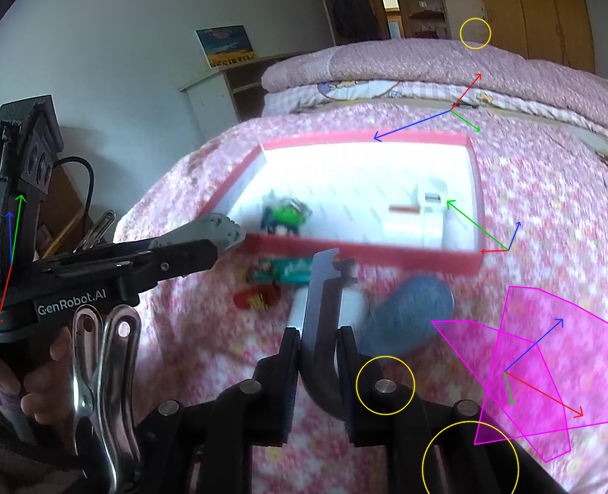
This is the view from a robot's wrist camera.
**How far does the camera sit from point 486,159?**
I'd estimate 257 millimeters.

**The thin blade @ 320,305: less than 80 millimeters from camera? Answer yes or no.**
no

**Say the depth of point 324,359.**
Around 102 millimeters.

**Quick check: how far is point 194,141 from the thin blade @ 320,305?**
1759 millimeters

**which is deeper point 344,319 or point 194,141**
point 194,141

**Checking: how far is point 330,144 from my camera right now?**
334 millimeters.

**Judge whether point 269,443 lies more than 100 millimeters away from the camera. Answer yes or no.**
no

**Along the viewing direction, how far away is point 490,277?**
169 millimeters from the camera.

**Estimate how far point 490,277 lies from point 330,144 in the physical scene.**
Straight line: 251 millimeters.

